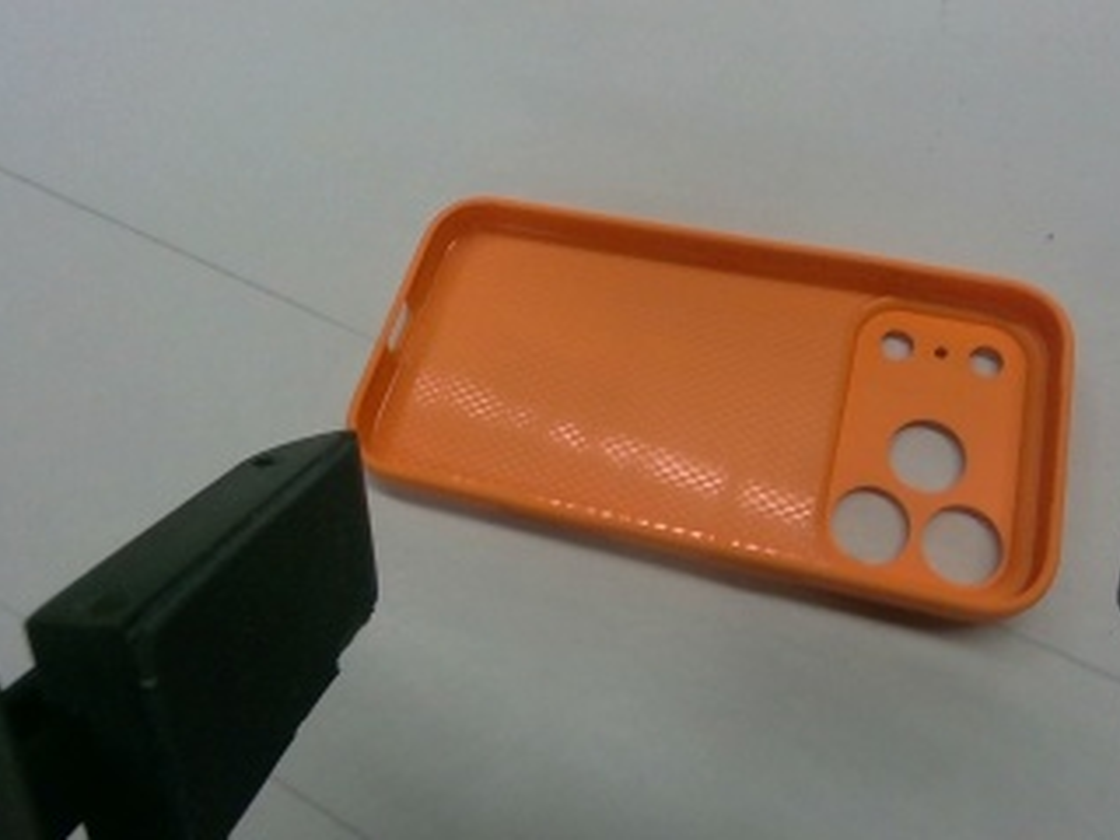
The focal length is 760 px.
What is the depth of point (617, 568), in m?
0.167
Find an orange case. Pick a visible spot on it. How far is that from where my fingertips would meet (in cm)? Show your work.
Where the fingertips would meet: pixel (734, 463), depth ≈ 11.2 cm
Orange case: pixel (631, 379), depth ≈ 18.2 cm
Ahead = object depth - fingertip depth = 18.2 - 11.2 = 7.0 cm
Right of the fingertips ≈ -1.9 cm
Down from the fingertips ≈ -1.6 cm
Total distance = √(ahead² + right² + down²) = √(7.0² + (-1.9)² + (-1.6)²) = 7.4 cm
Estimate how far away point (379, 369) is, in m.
0.181
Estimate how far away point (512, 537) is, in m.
0.171
